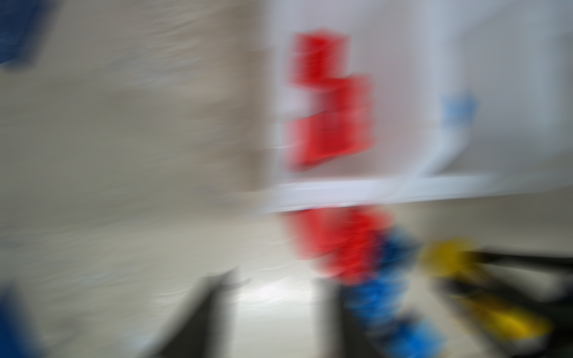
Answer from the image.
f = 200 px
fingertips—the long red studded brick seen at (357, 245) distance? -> About 123 millimetres straight-line.
